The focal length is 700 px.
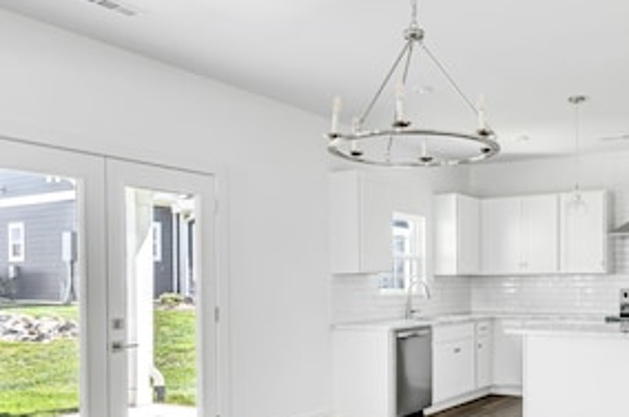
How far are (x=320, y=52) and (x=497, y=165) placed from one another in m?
4.49

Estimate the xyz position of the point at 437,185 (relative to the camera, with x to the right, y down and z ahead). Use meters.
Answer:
(1.47, -0.27, 8.15)

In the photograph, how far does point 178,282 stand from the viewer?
5144mm

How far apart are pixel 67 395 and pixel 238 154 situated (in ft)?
6.99

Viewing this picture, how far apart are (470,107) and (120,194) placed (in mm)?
2868

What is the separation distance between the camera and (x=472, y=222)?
817 centimetres

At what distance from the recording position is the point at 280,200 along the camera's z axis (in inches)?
236

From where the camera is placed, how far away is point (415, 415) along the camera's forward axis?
21.5 ft

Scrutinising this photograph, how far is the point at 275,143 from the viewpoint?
6014 millimetres

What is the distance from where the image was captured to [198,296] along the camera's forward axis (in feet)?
17.3

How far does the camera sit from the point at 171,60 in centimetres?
511

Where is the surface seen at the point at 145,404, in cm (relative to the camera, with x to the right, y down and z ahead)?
(-110, 133, 491)

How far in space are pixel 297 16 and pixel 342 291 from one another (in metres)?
3.13

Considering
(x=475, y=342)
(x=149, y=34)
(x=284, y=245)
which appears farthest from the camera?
(x=475, y=342)

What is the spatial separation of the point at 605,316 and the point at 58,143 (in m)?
5.78

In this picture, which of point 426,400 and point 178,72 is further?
point 426,400

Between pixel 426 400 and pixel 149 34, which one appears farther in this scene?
pixel 426 400

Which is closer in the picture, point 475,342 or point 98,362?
point 98,362

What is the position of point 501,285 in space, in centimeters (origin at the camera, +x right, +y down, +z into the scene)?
(234, 95, 841)

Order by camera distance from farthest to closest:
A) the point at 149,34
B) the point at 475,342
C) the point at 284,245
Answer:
the point at 475,342
the point at 284,245
the point at 149,34

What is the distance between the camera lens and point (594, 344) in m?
5.13

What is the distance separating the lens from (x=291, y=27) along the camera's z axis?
4.33 metres

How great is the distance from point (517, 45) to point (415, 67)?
31.7 inches
